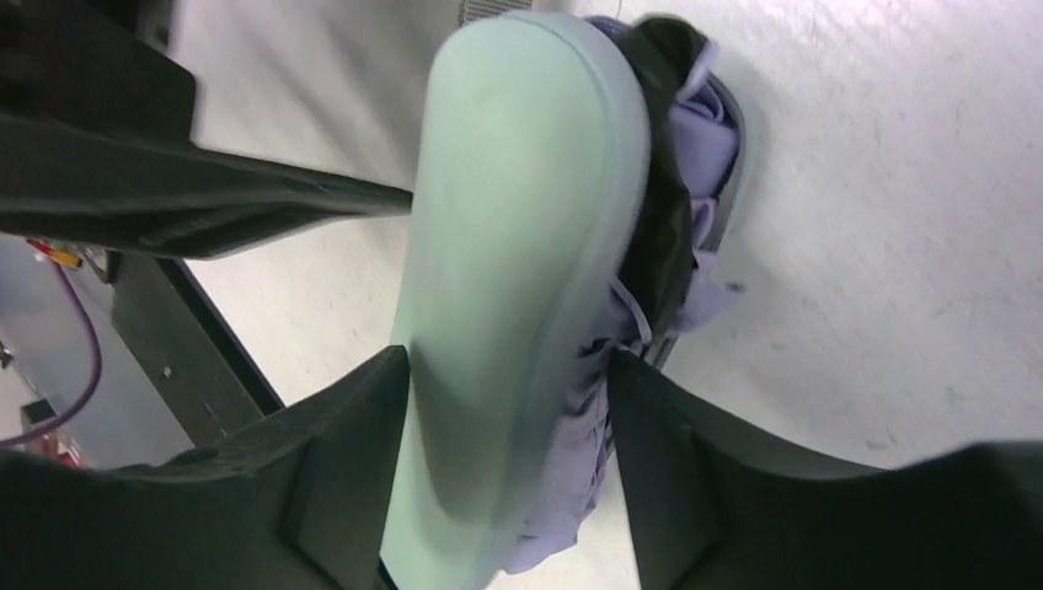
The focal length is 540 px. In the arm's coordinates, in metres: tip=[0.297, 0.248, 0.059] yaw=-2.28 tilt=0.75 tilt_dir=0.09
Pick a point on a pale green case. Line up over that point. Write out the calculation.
Pale green case: pixel (517, 246)
Spot straight below the gripper: (506, 359)
Offset right in the image: about 0.017 m
Offset up in the image: about 0.041 m
Image right, in the arm's axes = (cos(yaw), sin(yaw)) = (cos(-2.28), sin(-2.28)) = (-0.651, -0.759)
Image up, in the arm's axes = (-sin(yaw), cos(yaw)) = (0.759, -0.651)
Move = offset right * image right + offset up * image up = 0.017 * (-0.651, -0.759) + 0.041 * (0.759, -0.651) = (0.020, -0.040) m
New position = tip + move = (0.297, 0.248) + (0.020, -0.040) = (0.317, 0.208) m
Length of the move = sqrt(0.020^2 + (-0.040)^2) = 0.045 m
Lined up already (within 0.02 m)? 0.045 >= 0.02, so no
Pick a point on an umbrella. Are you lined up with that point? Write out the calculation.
Umbrella: pixel (695, 148)
Spot straight below the gripper: (506, 359)
Offset right in the image: about 0.040 m
Offset up in the image: about 0.058 m
Image right, in the arm's axes = (cos(yaw), sin(yaw)) = (cos(-2.28), sin(-2.28)) = (-0.651, -0.759)
Image up, in the arm's axes = (-sin(yaw), cos(yaw)) = (0.759, -0.651)
Move = offset right * image right + offset up * image up = 0.040 * (-0.651, -0.759) + 0.058 * (0.759, -0.651) = (0.018, -0.068) m
New position = tip + move = (0.297, 0.248) + (0.018, -0.068) = (0.315, 0.180) m
Length of the move = sqrt(0.018^2 + (-0.068)^2) = 0.070 m
Lined up (within 0.02 m)? 0.070 >= 0.02, so no
